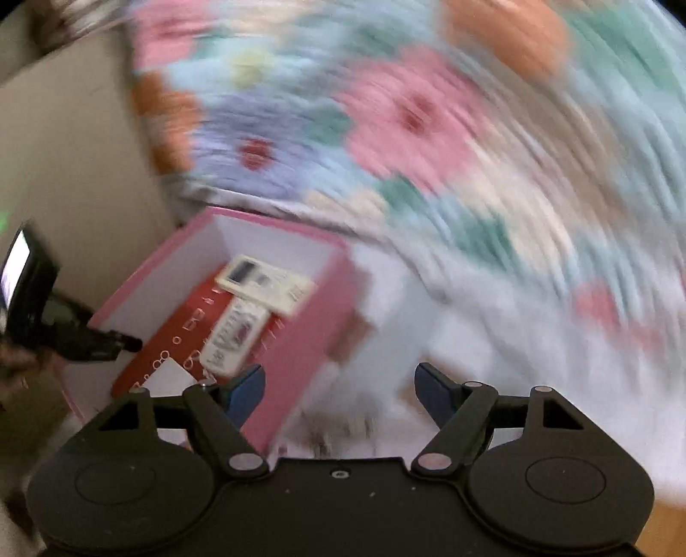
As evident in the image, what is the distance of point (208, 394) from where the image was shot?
87 mm

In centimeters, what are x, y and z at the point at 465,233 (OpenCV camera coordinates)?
(11.6, -6.0, 27.3)

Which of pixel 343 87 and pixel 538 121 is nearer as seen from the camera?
pixel 538 121

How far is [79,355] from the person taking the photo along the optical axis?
22.9cm

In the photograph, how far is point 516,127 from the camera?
191 mm

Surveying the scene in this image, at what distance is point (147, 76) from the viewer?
28.4 centimetres

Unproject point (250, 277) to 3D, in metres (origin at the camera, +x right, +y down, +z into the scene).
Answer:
(-0.108, -0.027, 0.381)

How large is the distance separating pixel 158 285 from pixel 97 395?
0.516 ft

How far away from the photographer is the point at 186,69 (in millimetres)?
278

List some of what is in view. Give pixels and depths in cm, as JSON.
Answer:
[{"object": "flowery blanket", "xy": [407, 116], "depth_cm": 27.1}]

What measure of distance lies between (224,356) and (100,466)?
29.2 cm

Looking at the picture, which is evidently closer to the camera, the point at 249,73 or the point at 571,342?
the point at 571,342

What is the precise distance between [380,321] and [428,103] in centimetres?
24.4

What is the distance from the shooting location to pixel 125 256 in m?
0.349

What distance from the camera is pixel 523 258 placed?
23.8 cm

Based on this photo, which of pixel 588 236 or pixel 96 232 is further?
pixel 96 232

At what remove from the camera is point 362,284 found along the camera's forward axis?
38.5cm

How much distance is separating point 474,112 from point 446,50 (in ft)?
0.204
